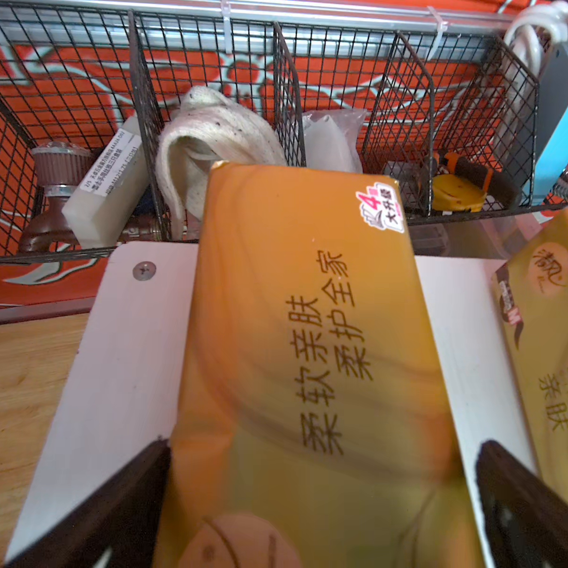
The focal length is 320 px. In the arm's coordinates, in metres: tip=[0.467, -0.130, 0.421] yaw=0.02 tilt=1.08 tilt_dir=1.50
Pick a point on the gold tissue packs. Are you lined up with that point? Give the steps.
Gold tissue packs: at (303, 343)
Spot straight below the gripper: (318, 455)
Error right in the image ≈ -0.008 m
Error up in the image ≈ 0.024 m
Image right, in the arm's axes = (cos(yaw), sin(yaw)) = (cos(0.02), sin(0.02)) = (1.000, 0.020)
Image up, in the arm's axes = (-sin(yaw), cos(yaw)) = (-0.020, 1.000)
Move = error right × image right + error up × image up = -0.008 × (1.000, 0.020) + 0.024 × (-0.020, 1.000) = (-0.008, 0.024) m
Target = tip + move = (0.467, -0.130) + (-0.008, 0.024) = (0.459, -0.106) m
Distance to move = √((-0.008)² + 0.024²) = 0.025 m
Lined up (within 0.02 m)? 0.025 ≥ 0.02, so no
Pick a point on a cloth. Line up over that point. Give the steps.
Cloth: at (203, 132)
Spot straight below the gripper: (318, 455)
Error right in the image ≈ -0.067 m
Error up in the image ≈ 0.160 m
Image right, in the arm's axes = (cos(yaw), sin(yaw)) = (cos(0.02), sin(0.02)) = (1.000, 0.020)
Image up, in the arm's axes = (-sin(yaw), cos(yaw)) = (-0.020, 1.000)
Move = error right × image right + error up × image up = -0.067 × (1.000, 0.020) + 0.160 × (-0.020, 1.000) = (-0.070, 0.159) m
Target = tip + move = (0.467, -0.130) + (-0.070, 0.159) = (0.397, 0.029) m
Distance to move = √((-0.070)² + 0.159²) = 0.174 m
Lined up before moving (within 0.02 m)? 0.174 ≥ 0.02, so no
